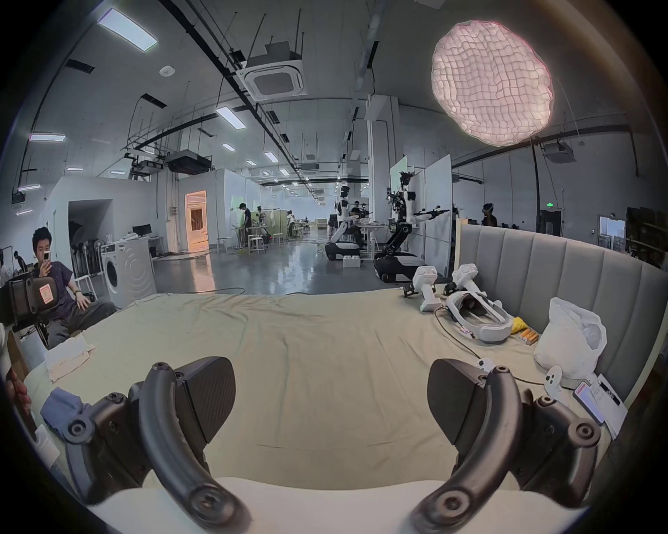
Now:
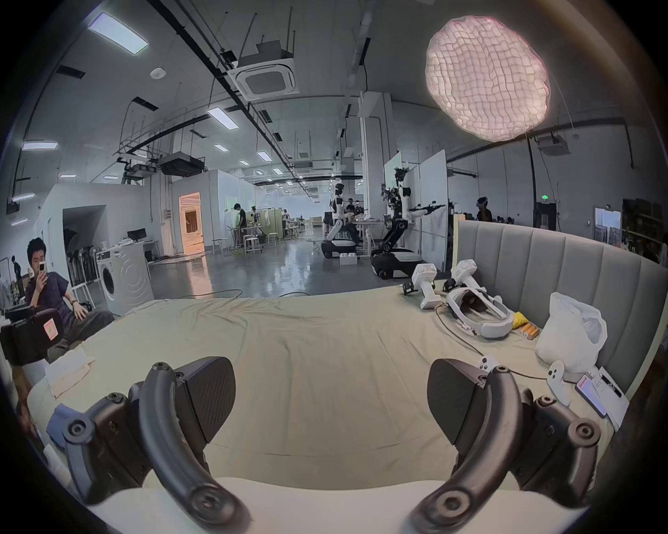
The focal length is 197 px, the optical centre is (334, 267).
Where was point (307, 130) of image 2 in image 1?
[315, 132]
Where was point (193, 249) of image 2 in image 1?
[197, 247]
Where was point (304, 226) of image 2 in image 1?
[309, 228]
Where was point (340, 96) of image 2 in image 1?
[348, 98]
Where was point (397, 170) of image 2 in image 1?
[402, 174]
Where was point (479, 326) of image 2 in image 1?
[477, 330]
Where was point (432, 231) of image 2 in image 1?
[436, 236]
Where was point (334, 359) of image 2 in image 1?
[332, 357]
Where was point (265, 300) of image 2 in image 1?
[266, 297]
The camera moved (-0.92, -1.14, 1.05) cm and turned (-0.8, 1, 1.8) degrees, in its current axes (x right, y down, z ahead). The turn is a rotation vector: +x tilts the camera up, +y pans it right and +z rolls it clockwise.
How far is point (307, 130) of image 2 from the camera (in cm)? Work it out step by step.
In image 1: (315, 132)
Lens distortion: too large to triangulate
Estimated depth: about 627.4 cm
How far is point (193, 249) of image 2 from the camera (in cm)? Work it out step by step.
In image 1: (197, 247)
Lens distortion: too large to triangulate
Estimated depth: about 604.7 cm
